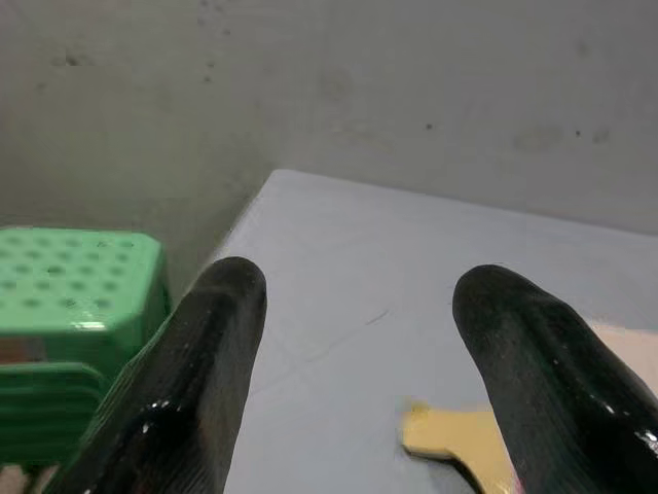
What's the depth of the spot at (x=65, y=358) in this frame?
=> about 48.4 cm
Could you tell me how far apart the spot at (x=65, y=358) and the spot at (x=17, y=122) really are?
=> about 56.1 cm
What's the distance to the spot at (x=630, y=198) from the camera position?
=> about 83.1 cm
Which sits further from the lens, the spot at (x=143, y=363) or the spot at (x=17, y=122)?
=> the spot at (x=17, y=122)
